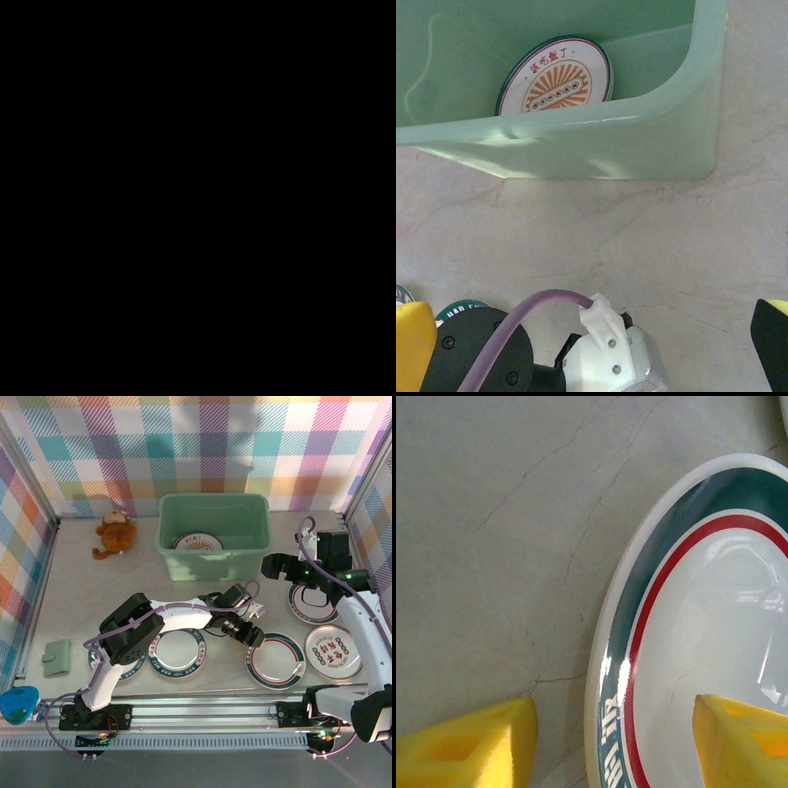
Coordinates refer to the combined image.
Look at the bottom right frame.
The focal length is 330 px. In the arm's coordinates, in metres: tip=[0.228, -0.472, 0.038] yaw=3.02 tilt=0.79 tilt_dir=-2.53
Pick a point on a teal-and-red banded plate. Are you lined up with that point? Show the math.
Teal-and-red banded plate: pixel (724, 639)
Going straight down, the gripper lands at: (612, 712)
Gap right in the picture ≈ 0.066 m
Gap up in the picture ≈ 0.016 m
Picture right, in the arm's axes = (cos(yaw), sin(yaw)) = (cos(3.02), sin(3.02)) = (-0.993, 0.121)
Picture up, in the arm's axes = (-sin(yaw), cos(yaw)) = (-0.121, -0.993)
Move = gap right × picture right + gap up × picture up = 0.066 × (-0.993, 0.121) + 0.016 × (-0.121, -0.993) = (-0.067, -0.008) m
Goal = tip + move = (0.228, -0.472) + (-0.067, -0.008) = (0.161, -0.480) m
Distance to move = √((-0.067)² + (-0.008)²) = 0.067 m
Lined up (within 0.02 m)? 0.067 ≥ 0.02, so no
